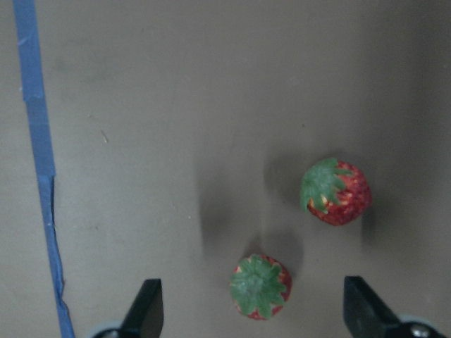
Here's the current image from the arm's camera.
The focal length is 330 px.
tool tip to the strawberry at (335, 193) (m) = 0.061
